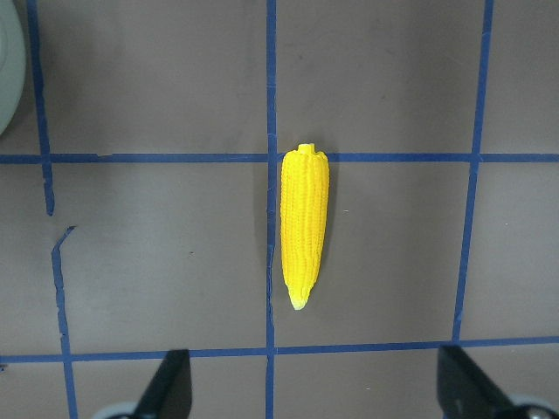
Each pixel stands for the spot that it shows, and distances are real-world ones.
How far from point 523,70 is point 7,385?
0.705 meters

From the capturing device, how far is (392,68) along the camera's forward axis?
440 mm

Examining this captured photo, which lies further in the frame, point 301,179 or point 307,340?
point 307,340

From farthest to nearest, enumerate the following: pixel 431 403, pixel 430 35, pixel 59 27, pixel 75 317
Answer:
pixel 431 403 → pixel 75 317 → pixel 430 35 → pixel 59 27

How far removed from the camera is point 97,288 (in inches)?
18.41

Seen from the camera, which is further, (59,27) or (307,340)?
(307,340)

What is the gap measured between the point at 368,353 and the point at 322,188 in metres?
0.235

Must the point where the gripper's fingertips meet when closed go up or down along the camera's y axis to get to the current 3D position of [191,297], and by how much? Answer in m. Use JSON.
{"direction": "down", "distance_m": 0.044}

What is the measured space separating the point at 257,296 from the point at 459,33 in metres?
0.371

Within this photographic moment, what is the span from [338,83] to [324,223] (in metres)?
0.153

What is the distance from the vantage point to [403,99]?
44.8 centimetres

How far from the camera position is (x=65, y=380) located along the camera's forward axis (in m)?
0.489

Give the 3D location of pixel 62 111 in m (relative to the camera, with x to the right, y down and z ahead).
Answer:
(-0.228, -0.104, 0.423)

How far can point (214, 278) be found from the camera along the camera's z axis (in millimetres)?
476

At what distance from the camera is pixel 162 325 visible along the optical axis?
484mm

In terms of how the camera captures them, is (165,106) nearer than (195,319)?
Yes

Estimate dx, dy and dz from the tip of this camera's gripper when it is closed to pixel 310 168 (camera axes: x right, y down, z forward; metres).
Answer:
(0.018, -0.100, 0.251)

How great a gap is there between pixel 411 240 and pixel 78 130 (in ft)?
1.292

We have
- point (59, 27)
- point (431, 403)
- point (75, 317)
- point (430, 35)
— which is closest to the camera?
point (59, 27)

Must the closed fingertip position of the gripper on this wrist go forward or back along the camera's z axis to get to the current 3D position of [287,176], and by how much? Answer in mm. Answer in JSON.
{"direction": "forward", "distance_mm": 258}

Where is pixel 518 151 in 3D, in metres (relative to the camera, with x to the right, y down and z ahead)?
(0.277, -0.069, 0.471)

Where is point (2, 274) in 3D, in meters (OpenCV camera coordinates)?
(-0.314, 0.072, 0.455)

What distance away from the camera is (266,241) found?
47.1cm

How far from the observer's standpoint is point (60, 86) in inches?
16.45

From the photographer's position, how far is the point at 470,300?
50.8cm

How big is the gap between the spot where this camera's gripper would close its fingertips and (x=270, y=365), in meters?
0.372

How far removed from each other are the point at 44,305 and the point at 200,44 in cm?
34.3
